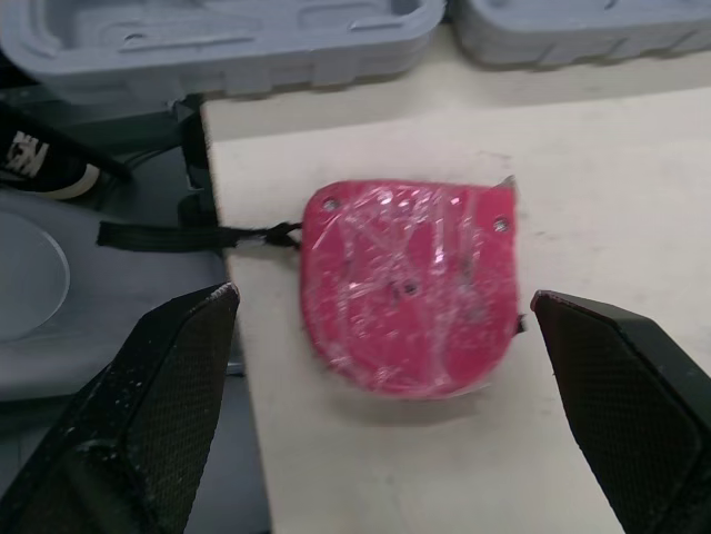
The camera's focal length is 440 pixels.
### What's the distance to the measure @ (413,287) from the camera position in inches? Round it. Write numbers in words.
Four inches.

### What depth does the camera see the spot at pixel (621,481) at in inches? Round it. Write numbers in words.
Three inches.

### Which would the camera see as farther away: the spot at pixel (476,450) or the spot at pixel (517,116)?
The spot at pixel (517,116).

### Estimate how far the spot at pixel (168,29) lies from the measure @ (413,287) in the physical scene. Report lengths in inches. Round it. Write numbers in words.
Four inches.

### What's the depth of the spot at pixel (499,498) in this frame in inches? Round it. Write numbers in words.
Four inches.

### What is the Euclidean distance between the spot at pixel (477,307) and the spot at pixel (660,512) in inches? Round it. Write numbers in words.
Two inches.

